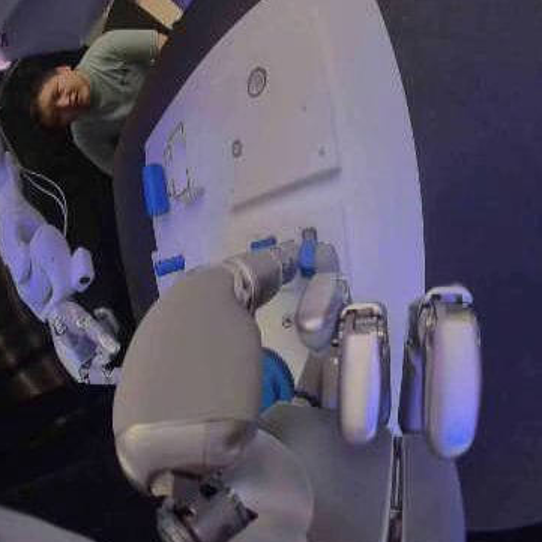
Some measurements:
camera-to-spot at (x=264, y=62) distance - 6 in.
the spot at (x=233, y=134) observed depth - 7 in.
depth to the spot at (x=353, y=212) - 5 in.
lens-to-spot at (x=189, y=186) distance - 8 in.
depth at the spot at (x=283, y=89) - 5 in.
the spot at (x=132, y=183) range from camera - 14 in.
